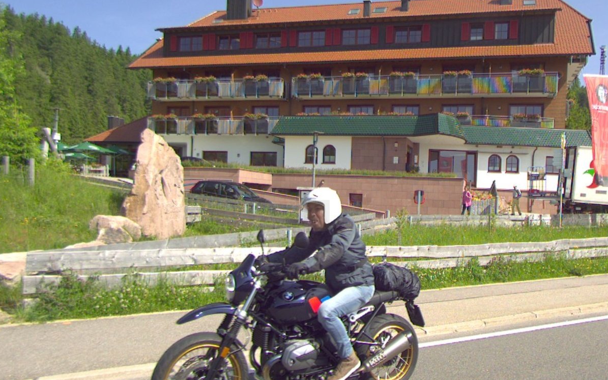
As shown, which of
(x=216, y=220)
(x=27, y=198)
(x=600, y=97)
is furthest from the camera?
(x=600, y=97)

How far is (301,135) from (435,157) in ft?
31.1

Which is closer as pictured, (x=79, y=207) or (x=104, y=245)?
(x=104, y=245)

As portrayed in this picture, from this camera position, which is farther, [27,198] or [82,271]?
[27,198]

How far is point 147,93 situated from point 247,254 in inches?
1578

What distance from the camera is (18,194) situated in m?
10.8

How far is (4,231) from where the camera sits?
8805 millimetres

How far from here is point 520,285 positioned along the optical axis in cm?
844

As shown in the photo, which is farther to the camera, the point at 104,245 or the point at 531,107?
the point at 531,107

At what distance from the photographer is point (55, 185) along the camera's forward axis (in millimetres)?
11933

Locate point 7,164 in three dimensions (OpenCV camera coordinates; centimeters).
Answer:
(-643, -54, 1193)

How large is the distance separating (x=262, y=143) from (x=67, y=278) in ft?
119

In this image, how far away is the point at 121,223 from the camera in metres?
10.1

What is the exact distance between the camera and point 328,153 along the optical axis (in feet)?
112

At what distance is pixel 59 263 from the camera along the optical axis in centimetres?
658

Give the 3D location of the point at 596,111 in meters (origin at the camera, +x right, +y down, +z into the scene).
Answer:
(10.79, -2.81, 17.44)

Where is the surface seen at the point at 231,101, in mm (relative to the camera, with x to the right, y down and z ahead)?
(-5944, -7130, 43518)

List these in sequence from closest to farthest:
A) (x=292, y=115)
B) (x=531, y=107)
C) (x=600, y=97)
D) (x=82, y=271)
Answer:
1. (x=82, y=271)
2. (x=600, y=97)
3. (x=292, y=115)
4. (x=531, y=107)

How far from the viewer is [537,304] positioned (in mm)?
6986

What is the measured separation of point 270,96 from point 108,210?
31.6 metres

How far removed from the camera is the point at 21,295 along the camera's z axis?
23.9 feet

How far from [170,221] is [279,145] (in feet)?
96.8

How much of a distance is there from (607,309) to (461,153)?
35.5m
